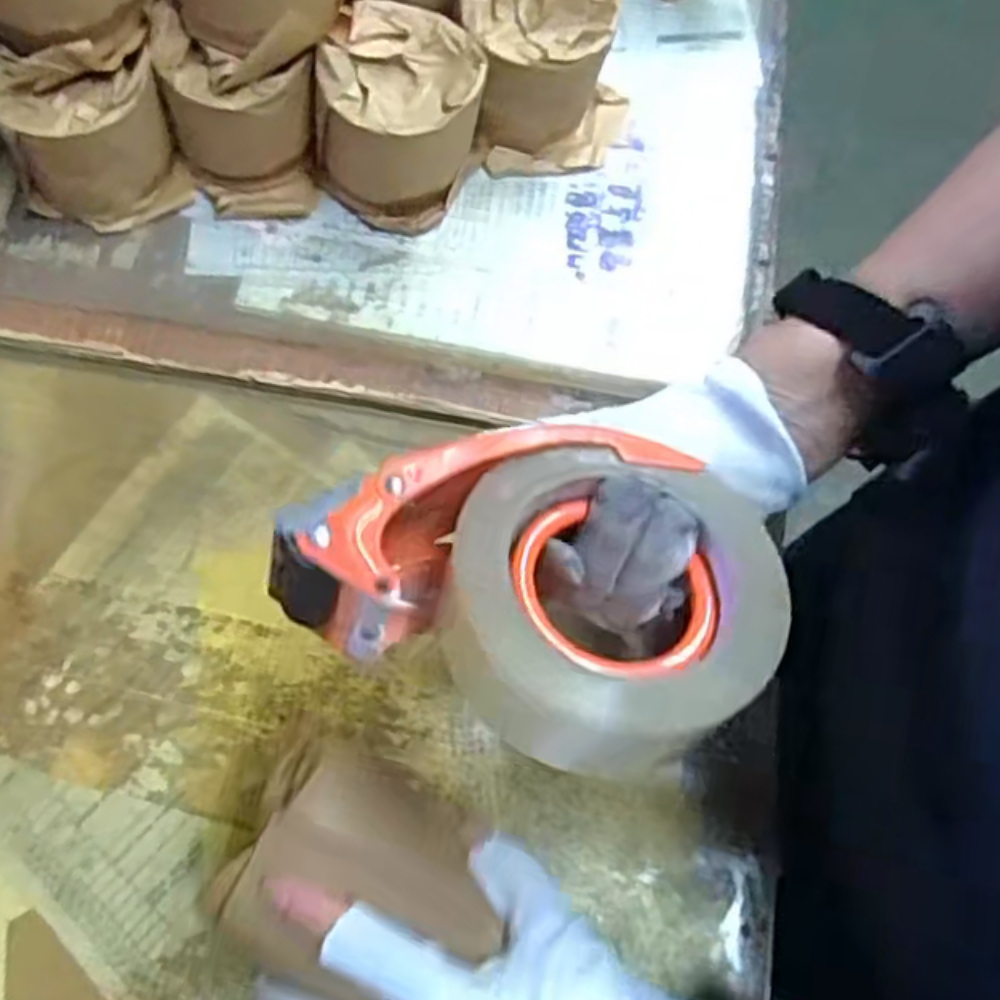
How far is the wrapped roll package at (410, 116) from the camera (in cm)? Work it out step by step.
Opposite edges: (400, 3), (400, 233)
Actual span ≈ 13.6 cm
Span in the image = 233 - 3 = 230 px
Focal length ≈ 940 px
Depth = focal length * actual span / span in the image = 940 * 13.6 / 230 = 55.6 cm
